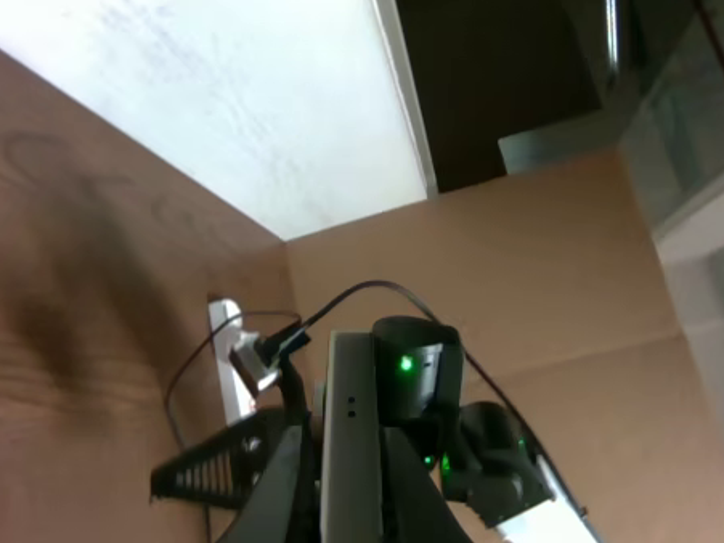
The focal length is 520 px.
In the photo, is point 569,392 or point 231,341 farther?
point 569,392

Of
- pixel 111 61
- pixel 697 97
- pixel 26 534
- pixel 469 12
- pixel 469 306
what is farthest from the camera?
pixel 697 97

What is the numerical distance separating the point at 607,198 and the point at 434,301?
1.369 ft

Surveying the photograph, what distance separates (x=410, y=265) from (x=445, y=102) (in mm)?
380

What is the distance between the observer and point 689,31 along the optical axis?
9.664 feet

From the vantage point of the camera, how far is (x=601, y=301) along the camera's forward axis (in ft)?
3.428

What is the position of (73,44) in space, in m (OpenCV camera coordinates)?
(-0.290, -0.228, 0.518)

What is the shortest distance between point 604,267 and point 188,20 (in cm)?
88.7

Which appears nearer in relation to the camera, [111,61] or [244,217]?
[111,61]

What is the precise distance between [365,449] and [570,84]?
120.7 cm

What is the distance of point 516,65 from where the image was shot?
3.779ft

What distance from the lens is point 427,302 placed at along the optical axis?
1130 mm

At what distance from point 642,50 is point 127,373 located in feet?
11.347

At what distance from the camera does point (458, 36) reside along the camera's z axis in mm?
1205

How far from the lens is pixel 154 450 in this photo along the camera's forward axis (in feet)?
1.893

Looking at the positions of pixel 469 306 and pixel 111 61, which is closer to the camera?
pixel 111 61

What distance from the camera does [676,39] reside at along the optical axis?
296.5 cm

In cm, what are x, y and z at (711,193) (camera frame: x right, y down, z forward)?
(132.2, -29.4, 195.7)

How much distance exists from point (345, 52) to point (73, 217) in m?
0.362

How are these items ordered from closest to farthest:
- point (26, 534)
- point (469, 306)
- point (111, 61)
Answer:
point (26, 534)
point (111, 61)
point (469, 306)

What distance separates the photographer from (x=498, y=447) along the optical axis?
0.356 m

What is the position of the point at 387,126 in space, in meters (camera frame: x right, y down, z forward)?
(0.040, -0.230, 0.826)

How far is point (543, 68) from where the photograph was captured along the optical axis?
44.72 inches
